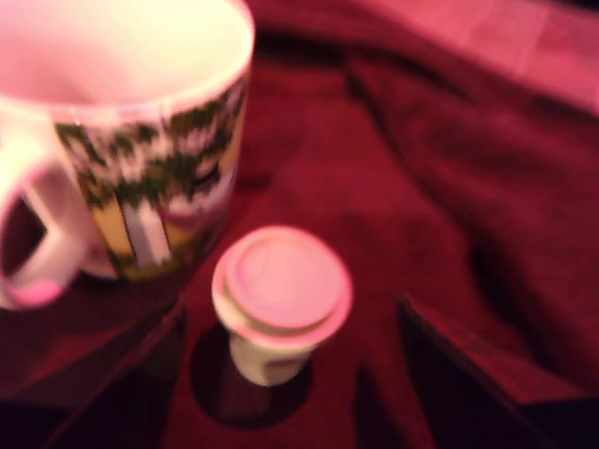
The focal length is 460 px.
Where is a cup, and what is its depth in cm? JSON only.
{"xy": [281, 284], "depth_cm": 12.0}
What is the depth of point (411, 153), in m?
0.217
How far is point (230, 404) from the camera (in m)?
0.137
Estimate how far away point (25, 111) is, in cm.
10.4
